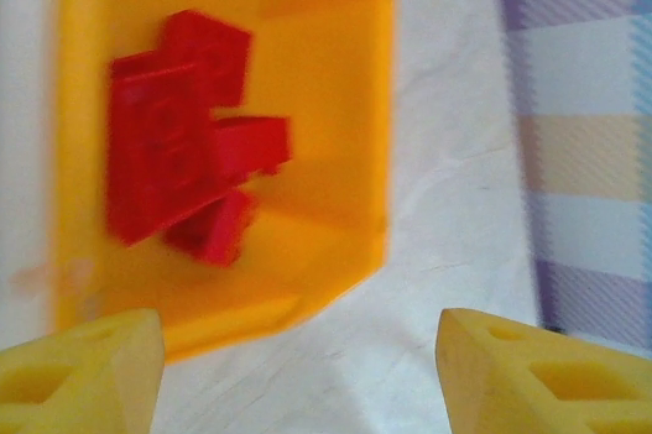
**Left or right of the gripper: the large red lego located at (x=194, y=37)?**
Left!

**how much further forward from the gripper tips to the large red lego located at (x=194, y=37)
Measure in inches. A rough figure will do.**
Around 5in to go.

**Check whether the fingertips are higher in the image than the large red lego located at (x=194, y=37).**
No.

